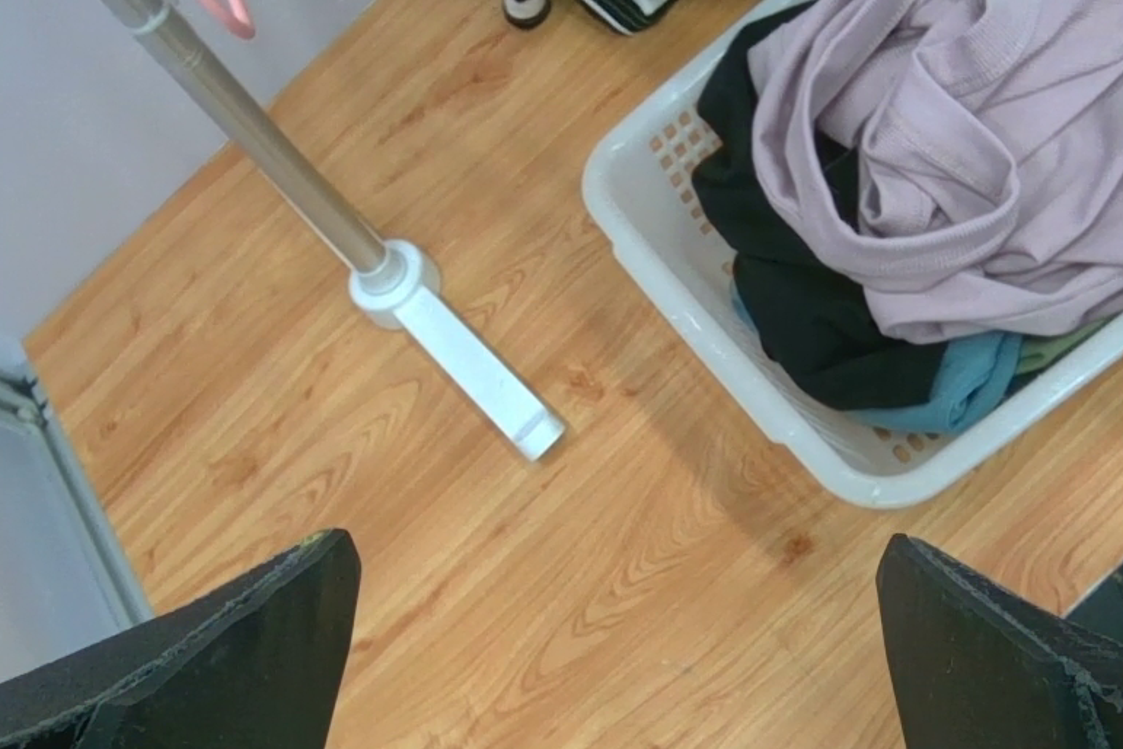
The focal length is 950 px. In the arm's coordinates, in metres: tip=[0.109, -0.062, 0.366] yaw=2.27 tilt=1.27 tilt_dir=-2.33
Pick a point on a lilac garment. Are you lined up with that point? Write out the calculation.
Lilac garment: pixel (1039, 61)
Spot straight below the gripper: (878, 736)
Gap right in the image: about 0.107 m
Gap up in the image: about 0.258 m
Image right, in the arm's axes = (cos(yaw), sin(yaw)) = (cos(2.27), sin(2.27)) = (-0.644, 0.765)
Image up, in the arm's axes = (-sin(yaw), cos(yaw)) = (-0.765, -0.644)
Move = gap right * image right + gap up * image up = 0.107 * (-0.644, 0.765) + 0.258 * (-0.765, -0.644) = (-0.266, -0.084) m
New position = tip + move = (0.109, -0.062) + (-0.266, -0.084) = (-0.157, -0.146) m
Distance to move = sqrt((-0.266)^2 + (-0.084)^2) = 0.279 m
Lined up (within 0.02 m)? 0.279 >= 0.02, so no
